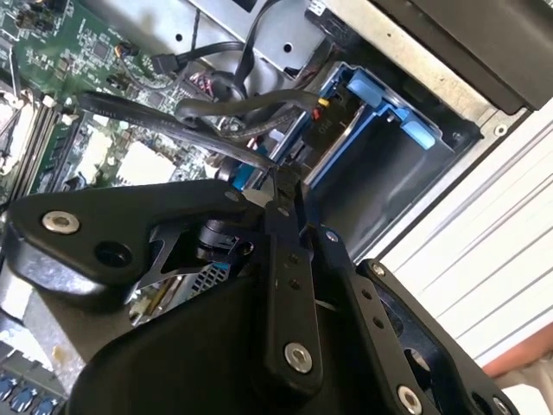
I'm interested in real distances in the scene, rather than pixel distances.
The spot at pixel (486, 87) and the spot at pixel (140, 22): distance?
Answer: 0.276 m
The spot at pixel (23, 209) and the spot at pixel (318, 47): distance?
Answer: 0.179 m
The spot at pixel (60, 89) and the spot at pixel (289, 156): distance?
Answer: 0.255 m
